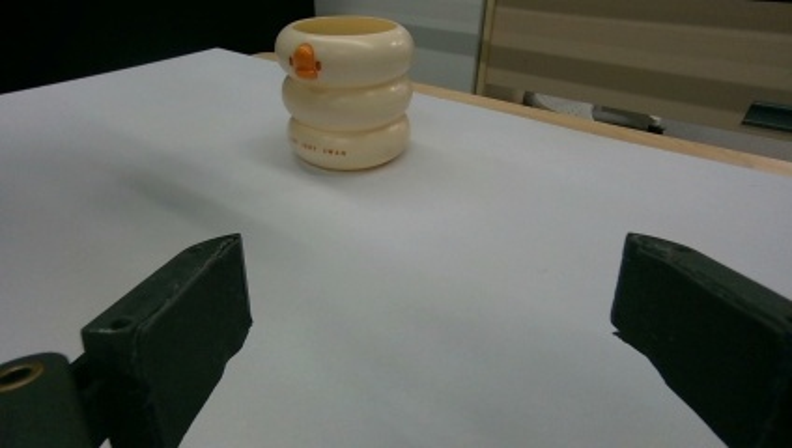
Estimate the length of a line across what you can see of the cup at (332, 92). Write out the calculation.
Real size ≈ 9.7 cm
Edges: (282, 92), (411, 92)
Apparent size = 411 − 282 = 129 px
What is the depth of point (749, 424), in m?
0.065
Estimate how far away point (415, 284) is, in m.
0.222
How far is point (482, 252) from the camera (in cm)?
24.5
